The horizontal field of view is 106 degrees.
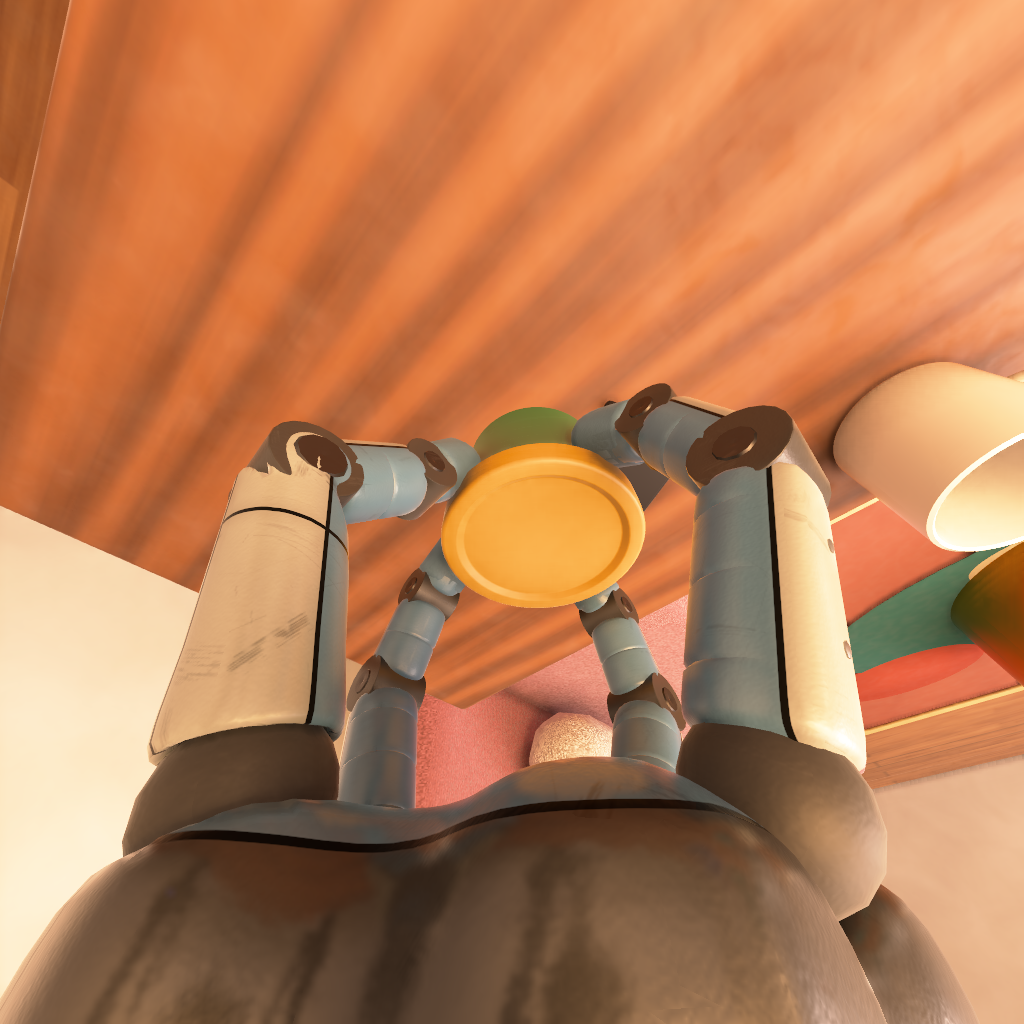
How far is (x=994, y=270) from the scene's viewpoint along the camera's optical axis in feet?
0.71

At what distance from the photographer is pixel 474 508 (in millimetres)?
113

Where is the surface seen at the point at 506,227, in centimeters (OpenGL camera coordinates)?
(-0.3, 14.9, -20.0)

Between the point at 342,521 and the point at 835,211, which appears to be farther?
the point at 835,211

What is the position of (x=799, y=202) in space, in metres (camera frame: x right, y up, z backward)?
(0.147, 0.158, -0.196)

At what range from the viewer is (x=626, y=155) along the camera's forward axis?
0.18 meters

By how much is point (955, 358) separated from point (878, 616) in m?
2.12

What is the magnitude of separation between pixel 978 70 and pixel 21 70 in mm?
1417

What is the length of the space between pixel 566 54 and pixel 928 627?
8.648 feet

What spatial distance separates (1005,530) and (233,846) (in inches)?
14.83

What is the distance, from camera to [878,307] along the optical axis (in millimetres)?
226

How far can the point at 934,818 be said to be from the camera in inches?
116.75

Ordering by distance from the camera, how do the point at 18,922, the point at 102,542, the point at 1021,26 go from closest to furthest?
the point at 1021,26 < the point at 102,542 < the point at 18,922

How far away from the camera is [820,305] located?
0.738ft

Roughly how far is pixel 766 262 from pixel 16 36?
53.83 inches

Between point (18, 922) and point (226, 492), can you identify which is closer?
point (226, 492)

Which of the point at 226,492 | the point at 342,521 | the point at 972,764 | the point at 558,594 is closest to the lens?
the point at 342,521

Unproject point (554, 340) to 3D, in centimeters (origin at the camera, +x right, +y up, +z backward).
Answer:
(2.6, 10.5, -23.4)

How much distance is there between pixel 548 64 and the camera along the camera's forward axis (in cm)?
16.6

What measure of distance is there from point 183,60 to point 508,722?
125.2cm

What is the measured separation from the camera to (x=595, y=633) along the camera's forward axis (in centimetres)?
13.9

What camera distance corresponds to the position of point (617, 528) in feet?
0.39
